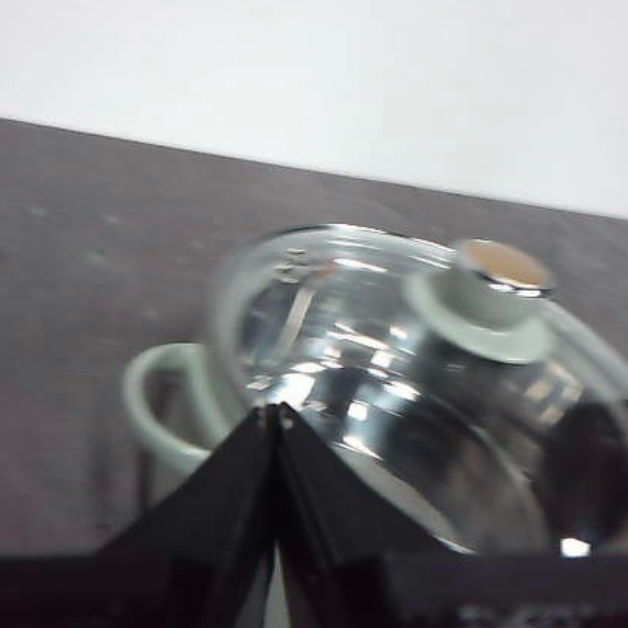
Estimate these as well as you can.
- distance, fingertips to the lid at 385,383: 0.281 m
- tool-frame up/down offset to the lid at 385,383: down by 0.124 m
